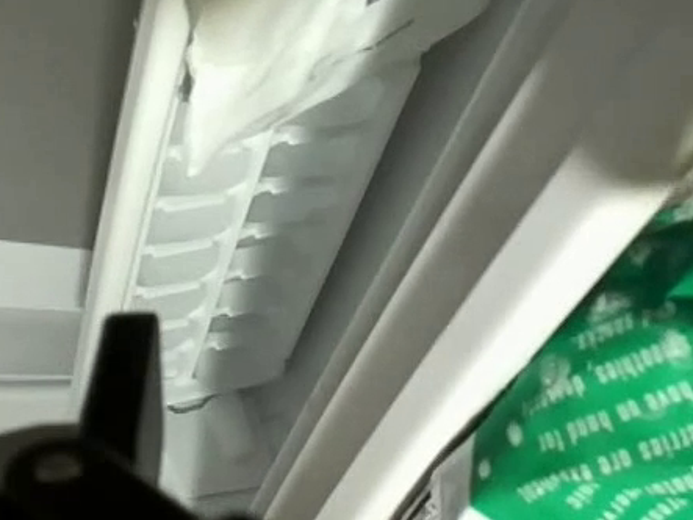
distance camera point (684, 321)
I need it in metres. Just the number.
0.223

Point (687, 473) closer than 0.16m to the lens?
No

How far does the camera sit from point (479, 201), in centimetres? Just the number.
24.0

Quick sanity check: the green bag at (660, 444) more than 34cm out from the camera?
No

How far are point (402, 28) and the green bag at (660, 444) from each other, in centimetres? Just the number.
21.1

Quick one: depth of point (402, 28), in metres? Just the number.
0.398

